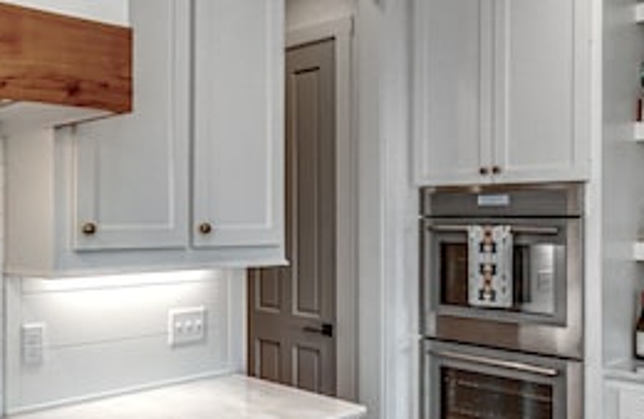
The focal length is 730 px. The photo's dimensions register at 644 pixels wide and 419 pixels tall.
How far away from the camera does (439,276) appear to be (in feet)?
11.3

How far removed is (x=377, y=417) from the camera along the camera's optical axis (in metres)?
3.37

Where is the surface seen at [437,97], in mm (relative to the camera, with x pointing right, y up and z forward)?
(487, 498, 3470)

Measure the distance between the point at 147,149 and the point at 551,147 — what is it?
183 centimetres

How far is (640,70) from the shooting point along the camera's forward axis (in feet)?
11.0

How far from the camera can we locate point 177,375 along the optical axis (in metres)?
2.34

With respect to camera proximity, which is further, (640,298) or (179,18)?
(640,298)

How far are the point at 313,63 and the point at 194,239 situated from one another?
1929 mm

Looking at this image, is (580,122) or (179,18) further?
(580,122)

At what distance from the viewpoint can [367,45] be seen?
348cm

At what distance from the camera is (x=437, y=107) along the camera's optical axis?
3.47 metres

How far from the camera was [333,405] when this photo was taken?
2217 millimetres

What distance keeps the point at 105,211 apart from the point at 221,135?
47 cm

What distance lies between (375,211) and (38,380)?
1833 millimetres

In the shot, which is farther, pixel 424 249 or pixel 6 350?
pixel 424 249

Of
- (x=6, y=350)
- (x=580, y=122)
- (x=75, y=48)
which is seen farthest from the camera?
(x=580, y=122)

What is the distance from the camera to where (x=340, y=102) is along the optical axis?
11.8ft

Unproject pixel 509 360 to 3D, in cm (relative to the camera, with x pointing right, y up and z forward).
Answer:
(75, -64, 323)

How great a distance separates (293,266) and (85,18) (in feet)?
7.94

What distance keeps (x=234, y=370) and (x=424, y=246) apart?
128cm

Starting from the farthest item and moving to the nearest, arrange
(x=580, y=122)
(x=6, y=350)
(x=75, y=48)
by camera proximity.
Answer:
(x=580, y=122), (x=6, y=350), (x=75, y=48)

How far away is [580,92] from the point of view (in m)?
3.09

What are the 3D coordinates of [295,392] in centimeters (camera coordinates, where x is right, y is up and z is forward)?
(-9, -59, 231)
